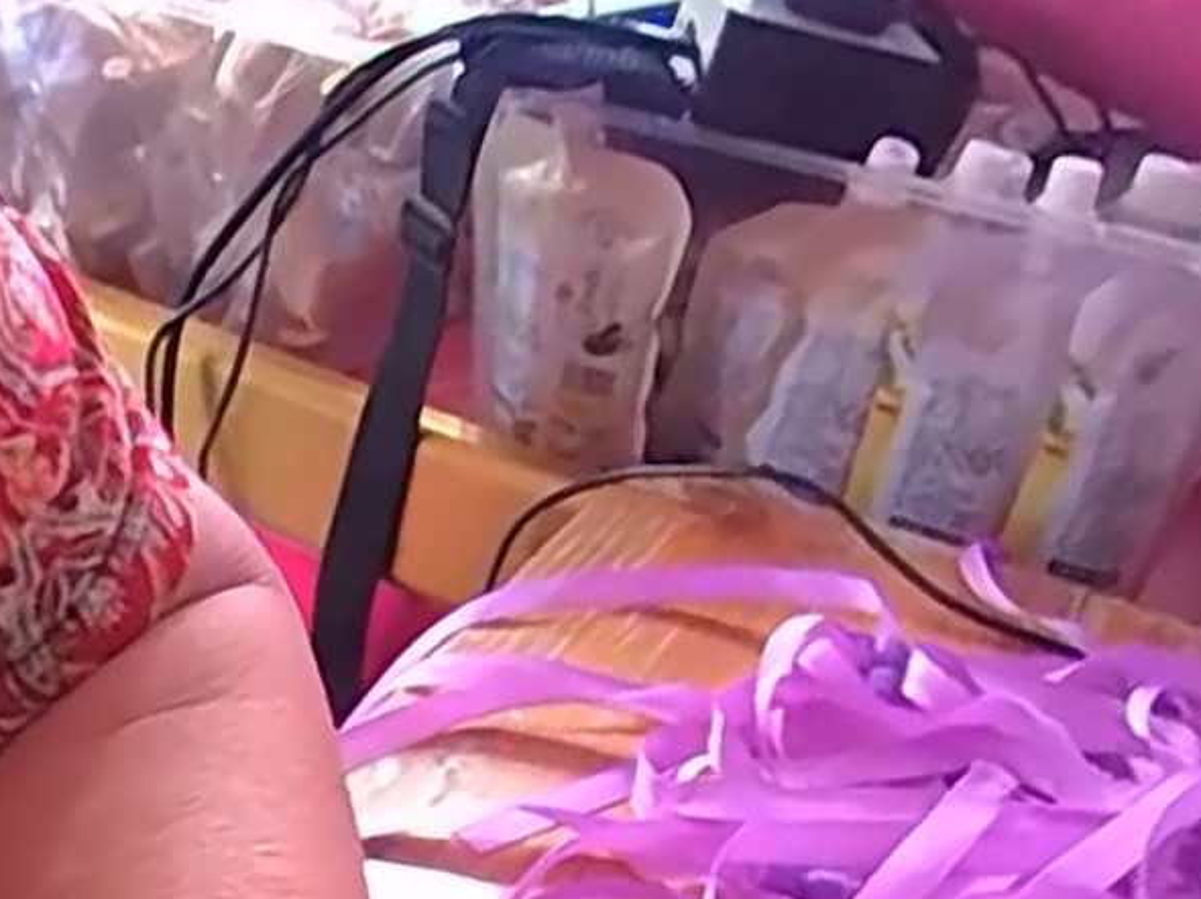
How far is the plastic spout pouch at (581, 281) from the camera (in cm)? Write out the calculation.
Edges: (586, 105), (515, 440)
True size ≈ 12.8 cm
Size in the image = √((586 − 515)² + (440 − 105)²) = 342 px
Focal length ≈ 1630 px
Distance from the camera = focal length × true size / size in the image = 1630 × 12.8 / 342 = 61.0 cm
